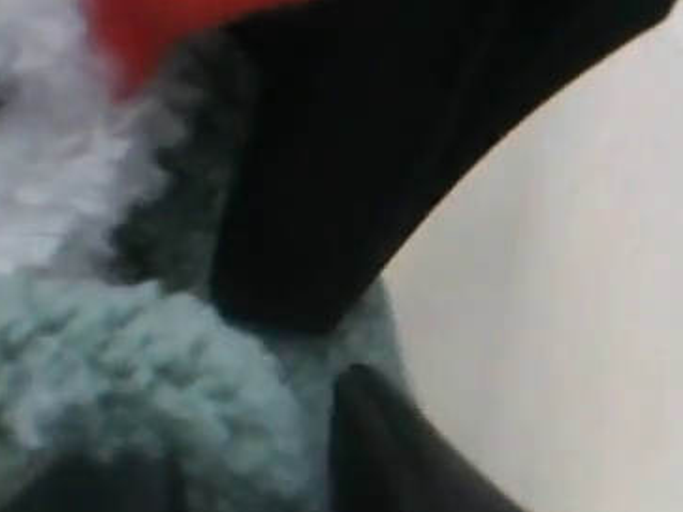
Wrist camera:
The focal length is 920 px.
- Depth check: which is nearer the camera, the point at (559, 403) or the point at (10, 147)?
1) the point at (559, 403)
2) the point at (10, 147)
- 2) the point at (10, 147)
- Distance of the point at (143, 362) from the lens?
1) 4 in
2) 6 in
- 1) 4 in
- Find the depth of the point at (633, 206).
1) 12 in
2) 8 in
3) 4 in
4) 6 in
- 1) 12 in
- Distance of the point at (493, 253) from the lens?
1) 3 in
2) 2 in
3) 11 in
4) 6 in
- 3) 11 in
